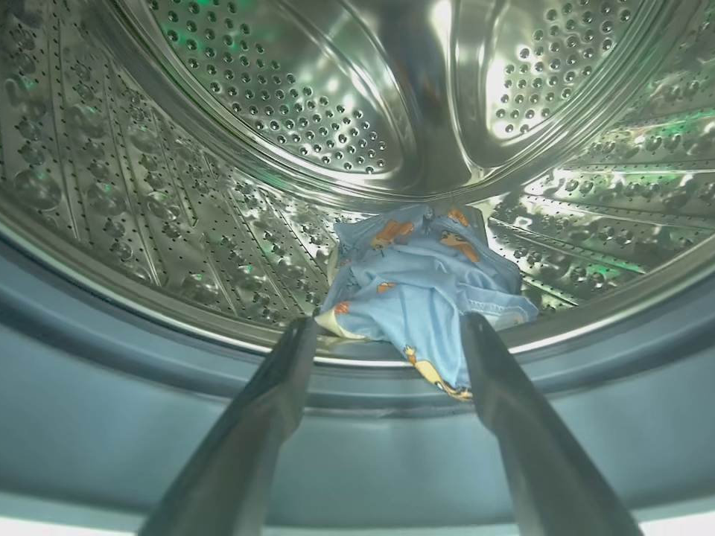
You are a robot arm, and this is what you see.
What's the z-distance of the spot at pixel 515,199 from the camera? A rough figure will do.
The spot at pixel 515,199 sits 40cm from the camera.
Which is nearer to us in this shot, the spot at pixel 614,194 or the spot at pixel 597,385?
Comparing how far the spot at pixel 614,194 and the spot at pixel 597,385 are from the camera, the nearer is the spot at pixel 597,385.
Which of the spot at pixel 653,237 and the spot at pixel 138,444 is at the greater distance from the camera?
Between the spot at pixel 653,237 and the spot at pixel 138,444, the more distant from the lens is the spot at pixel 653,237.
